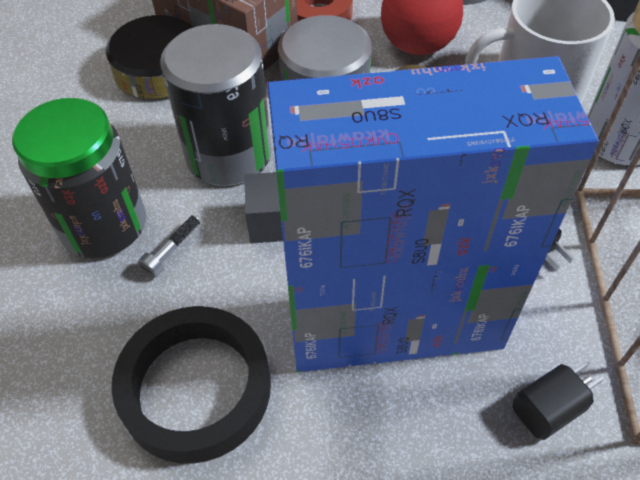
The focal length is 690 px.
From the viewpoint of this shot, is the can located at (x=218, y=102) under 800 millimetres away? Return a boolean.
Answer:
True
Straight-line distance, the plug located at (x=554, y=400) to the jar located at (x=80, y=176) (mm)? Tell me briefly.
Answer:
approx 338 millimetres
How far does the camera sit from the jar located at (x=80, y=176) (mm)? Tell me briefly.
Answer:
Looks like 456 millimetres.
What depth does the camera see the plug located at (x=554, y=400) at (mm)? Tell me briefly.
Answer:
Close to 428 millimetres.
